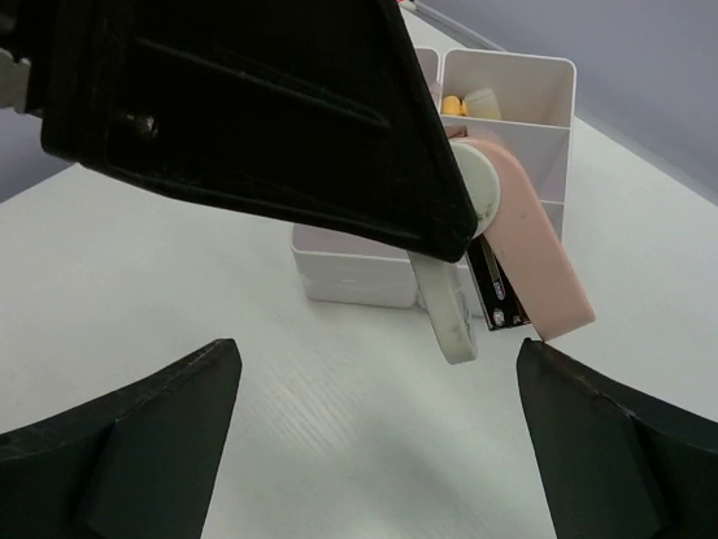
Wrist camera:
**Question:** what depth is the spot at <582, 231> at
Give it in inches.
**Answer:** 17.6

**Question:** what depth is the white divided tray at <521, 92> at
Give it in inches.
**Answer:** 15.3

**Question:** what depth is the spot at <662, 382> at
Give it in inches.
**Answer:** 14.6

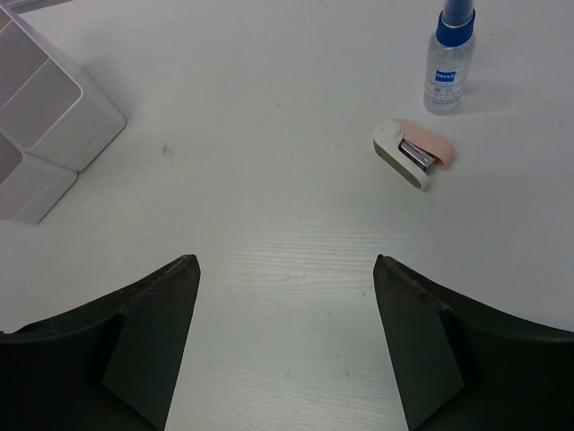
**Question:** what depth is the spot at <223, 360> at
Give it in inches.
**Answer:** 13.1

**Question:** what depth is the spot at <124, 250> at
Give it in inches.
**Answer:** 15.7

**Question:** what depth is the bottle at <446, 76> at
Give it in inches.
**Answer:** 10.5

